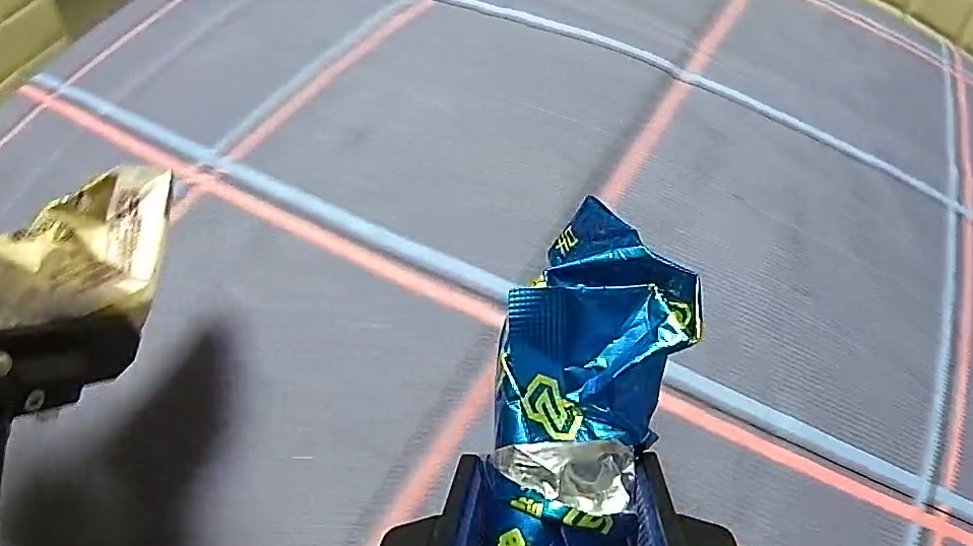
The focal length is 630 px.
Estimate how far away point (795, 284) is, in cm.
22.9
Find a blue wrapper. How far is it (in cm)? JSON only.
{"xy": [585, 348], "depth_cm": 10.7}
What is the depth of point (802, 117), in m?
0.288
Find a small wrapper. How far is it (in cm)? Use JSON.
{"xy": [88, 257], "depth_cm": 12.0}
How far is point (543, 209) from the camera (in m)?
0.234
